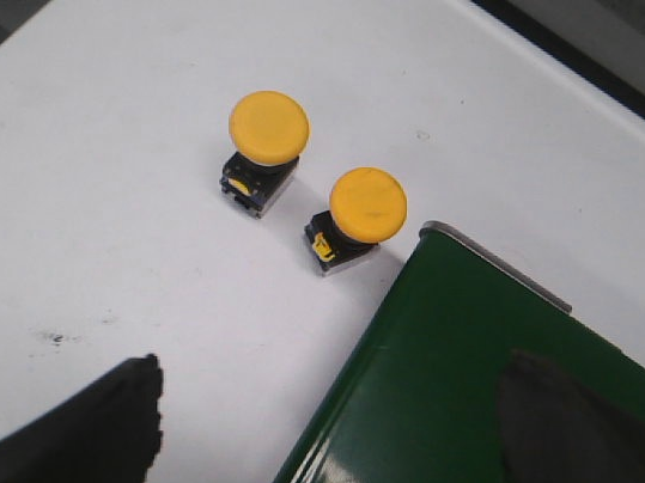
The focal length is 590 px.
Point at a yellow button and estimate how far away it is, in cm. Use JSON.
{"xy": [267, 120], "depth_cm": 27.9}
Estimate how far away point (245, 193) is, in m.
0.309
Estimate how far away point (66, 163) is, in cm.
32.9
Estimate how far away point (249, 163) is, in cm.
29.2
